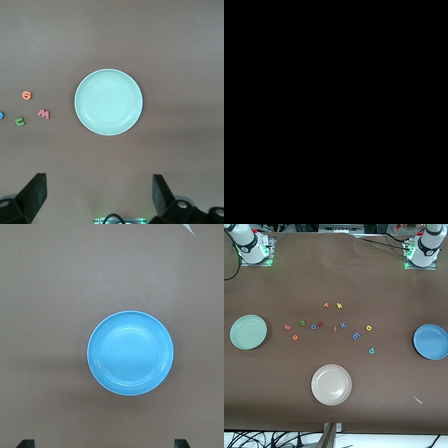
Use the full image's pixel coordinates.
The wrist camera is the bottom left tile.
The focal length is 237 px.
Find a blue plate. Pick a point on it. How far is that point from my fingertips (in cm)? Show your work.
Where the fingertips would meet: at (105, 444), depth ≈ 16.4 cm
Blue plate: at (130, 354), depth ≈ 55.9 cm
Forward = object depth - fingertip depth = 55.9 - 16.4 = 39.5 cm
Right of the fingertips ≈ 3.5 cm
Down from the fingertips ≈ -6.5 cm
Distance = √(forward² + right² + down²) = √(39.5² + 3.5² + (-6.5)²) = 40.2 cm
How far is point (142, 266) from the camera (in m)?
0.534
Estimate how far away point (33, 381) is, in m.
0.573
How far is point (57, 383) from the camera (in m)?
0.575
